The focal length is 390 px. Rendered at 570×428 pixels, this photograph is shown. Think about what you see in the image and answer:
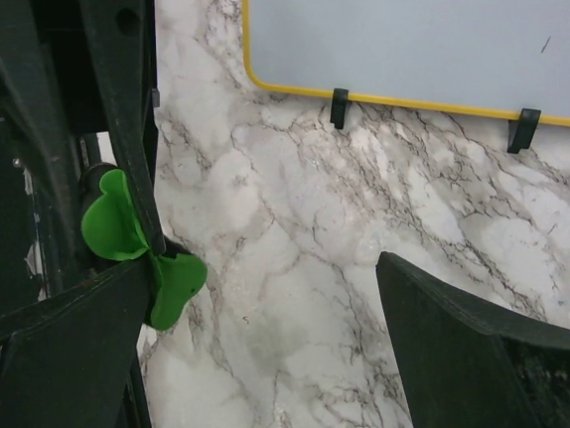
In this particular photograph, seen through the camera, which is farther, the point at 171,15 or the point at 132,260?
the point at 171,15

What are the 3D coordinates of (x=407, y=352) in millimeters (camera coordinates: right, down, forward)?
(36, 40, 114)

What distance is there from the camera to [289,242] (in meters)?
0.350

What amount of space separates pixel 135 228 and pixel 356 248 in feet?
0.758

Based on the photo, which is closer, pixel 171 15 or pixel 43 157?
pixel 43 157

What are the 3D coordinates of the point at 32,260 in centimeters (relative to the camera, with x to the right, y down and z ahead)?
(-26.7, 4.9, 40.3)

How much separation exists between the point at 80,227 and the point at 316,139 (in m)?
0.277

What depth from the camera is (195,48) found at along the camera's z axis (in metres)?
0.444

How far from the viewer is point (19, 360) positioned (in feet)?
0.236

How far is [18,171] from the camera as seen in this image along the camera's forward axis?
444 mm

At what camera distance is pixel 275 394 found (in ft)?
1.032

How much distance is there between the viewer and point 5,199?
0.435 meters

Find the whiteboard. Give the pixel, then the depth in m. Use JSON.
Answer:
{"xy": [404, 32], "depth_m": 0.315}

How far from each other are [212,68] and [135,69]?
12.54 inches

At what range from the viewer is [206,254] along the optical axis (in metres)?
0.364

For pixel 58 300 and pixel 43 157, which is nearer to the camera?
pixel 58 300

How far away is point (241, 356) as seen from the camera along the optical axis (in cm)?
33.0

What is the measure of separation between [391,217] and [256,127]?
0.529 ft
